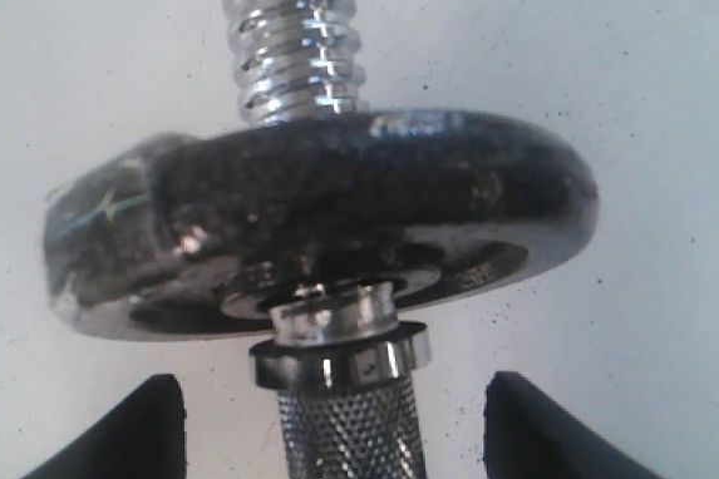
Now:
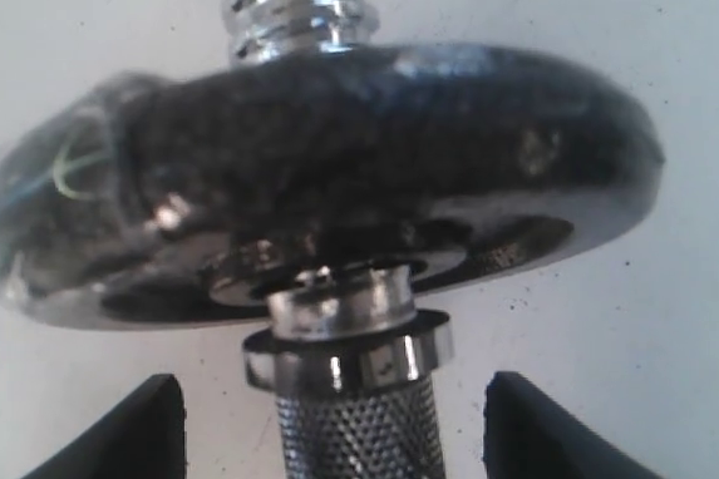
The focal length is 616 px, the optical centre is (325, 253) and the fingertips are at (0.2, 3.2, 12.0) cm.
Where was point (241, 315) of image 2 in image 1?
[248, 327]
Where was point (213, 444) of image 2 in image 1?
[222, 446]
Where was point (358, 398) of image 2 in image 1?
[347, 395]
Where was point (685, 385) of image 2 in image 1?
[655, 392]
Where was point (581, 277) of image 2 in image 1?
[556, 294]
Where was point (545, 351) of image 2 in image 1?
[525, 361]
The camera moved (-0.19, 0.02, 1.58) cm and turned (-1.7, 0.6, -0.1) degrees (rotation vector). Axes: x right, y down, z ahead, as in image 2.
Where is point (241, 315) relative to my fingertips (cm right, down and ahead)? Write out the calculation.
Match in image 1: (248, 327)
Lens distortion: small
Corrected for the turn = (248, 327) rotated by (1.7, -0.6, 0.1) degrees = (242, 308)
Parallax in y = 308 − 315 = -7 px, too small to triangulate
Depth ≈ 11.7 cm
Right of the camera = (x − centre x) × depth / focal length = (241 − 325) × 11.7 / 616 = -1.6 cm
Down from the camera = (y − centre y) × depth / focal length = (315 − 253) × 11.7 / 616 = 1.2 cm
Offset = (right, down, depth) − fingertips = (-1.6, 1.2, 11.7) − (0.2, 3.2, 12.0) = (-1.8, -2.0, -0.3) cm
Would closing now pinch that exact spot? no
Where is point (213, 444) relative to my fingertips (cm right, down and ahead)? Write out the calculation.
Match in image 1: (222, 446)
Lens distortion: small
Corrected for the turn = (222, 446) rotated by (1.7, -0.6, 0.1) degrees = (216, 426)
Parallax in y = 426 − 444 = -18 px
Pixels from centre = 426 − 253 = 173 px
Depth = (focal length × move down − pixels from centre × move ahead) / parallax = (616 × 0.02 − 173 × 1.58) / (-18) = (12.32 − 273.34) / (-18) = -261.02 / (-18) = 14.5 cm
Right of the camera = (x − centre x) × depth / focal length = (213 − 325) × 14.5 / 616 = -2.6 cm
Down from the camera = (y − centre y) × depth / focal length = (444 − 253) × 14.5 / 616 = 4.5 cm
Offset = (right, down, depth) − fingertips = (-2.6, 4.5, 14.5) − (0.2, 3.2, 12.0) = (-2.8, 1.3, 2.5) cm
Would closing now pinch that exact spot? no
